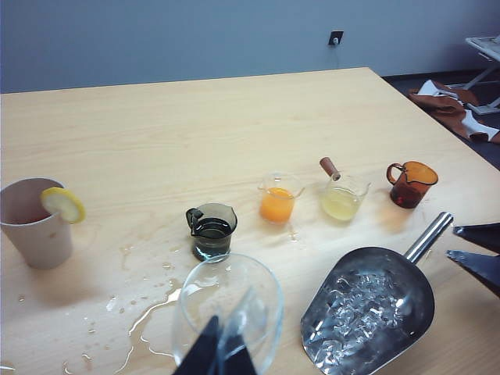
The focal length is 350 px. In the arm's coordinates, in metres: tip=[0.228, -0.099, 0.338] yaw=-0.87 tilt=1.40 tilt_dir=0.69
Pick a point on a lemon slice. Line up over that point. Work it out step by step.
Lemon slice: at (66, 205)
Going straight down, the gripper lands: below the image
Gap right in the image ~ -0.179 m
Gap up in the image ~ 0.231 m
Image right, in the arm's axes = (cos(yaw), sin(yaw)) = (cos(-0.87), sin(-0.87)) = (0.645, -0.764)
Image up, in the arm's axes = (-sin(yaw), cos(yaw)) = (0.764, 0.645)
Move = gap right * image right + gap up * image up = -0.179 * (0.645, -0.764) + 0.231 * (0.764, 0.645) = (0.061, 0.286) m
Goal = tip + move = (0.228, -0.099) + (0.061, 0.286) = (0.289, 0.187) m
Distance to move = sqrt(0.061**2 + 0.286**2) = 0.292 m
Lined up before the move (within 0.02 m)? 0.292 >= 0.02, so no
